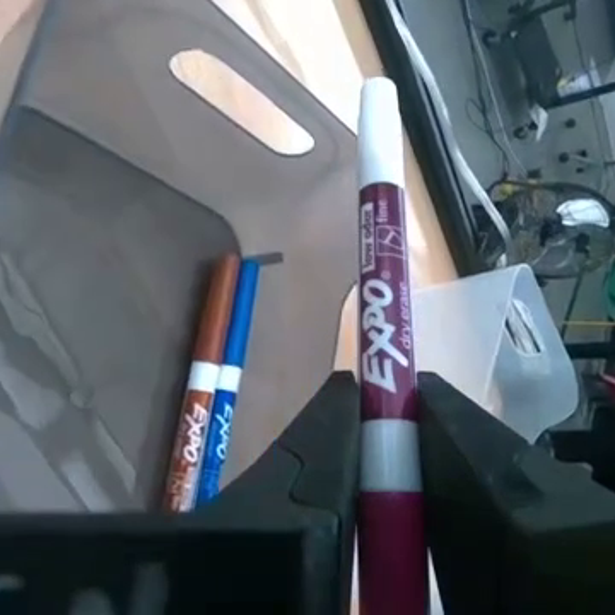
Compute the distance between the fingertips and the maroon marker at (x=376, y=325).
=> approx. 1.9 centimeters
